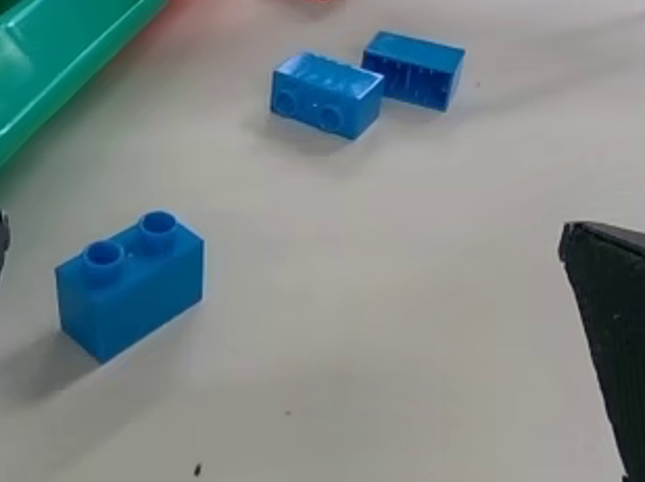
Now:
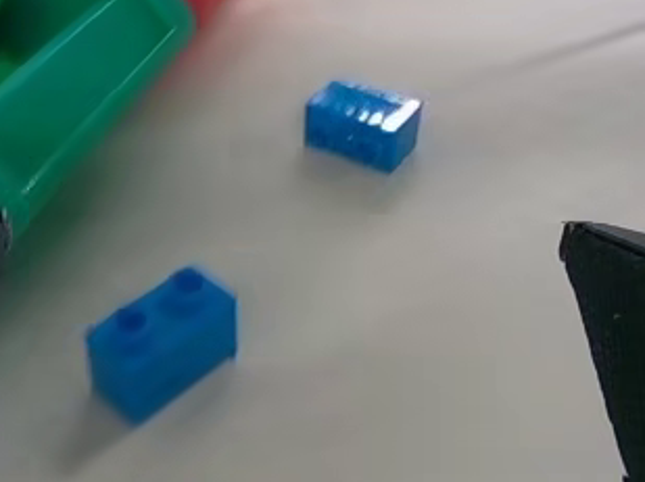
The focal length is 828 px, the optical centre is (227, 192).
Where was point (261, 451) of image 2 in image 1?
[224, 387]
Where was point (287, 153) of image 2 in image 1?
[254, 120]
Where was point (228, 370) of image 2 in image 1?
[195, 314]
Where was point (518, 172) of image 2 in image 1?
[475, 144]
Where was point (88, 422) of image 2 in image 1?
[56, 354]
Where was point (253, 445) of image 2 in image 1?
[216, 382]
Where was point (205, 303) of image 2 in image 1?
[174, 245]
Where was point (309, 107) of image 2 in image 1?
[277, 74]
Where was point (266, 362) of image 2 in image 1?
[230, 307]
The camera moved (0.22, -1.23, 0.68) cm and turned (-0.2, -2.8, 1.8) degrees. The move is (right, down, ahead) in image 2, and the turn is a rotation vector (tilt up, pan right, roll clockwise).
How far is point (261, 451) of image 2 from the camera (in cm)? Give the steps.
Match in image 1: (224, 387)
Lens distortion: small
Corrected for the turn = (224, 387) rotated by (0.2, 2.8, -1.8) degrees = (271, 384)
Parallax in y = 384 − 451 = -67 px
Pixels from centre = 384 − 192 = 192 px
Depth = (focal length × move down − pixels from centre × move ahead) / parallax = (828 × (-1.23) − 192 × 0.68) / (-67) = (-1018.44 − 130.56) / (-67) = -1149 / (-67) = 17.1 cm
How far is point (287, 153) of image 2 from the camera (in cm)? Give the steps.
Match in image 1: (254, 120)
Lens distortion: small
Corrected for the turn = (254, 120) rotated by (0.2, 2.8, -1.8) degrees = (292, 115)
Parallax in y = 115 − 153 = -38 px
Pixels from centre = 115 − 192 = -77 px
Depth = (focal length × move down − pixels from centre × move ahead) / parallax = (828 × (-1.23) − (-77) × 0.68) / (-38) = (-1018.44 − (-52.36)) / (-38) = -966.08 / (-38) = 25.4 cm
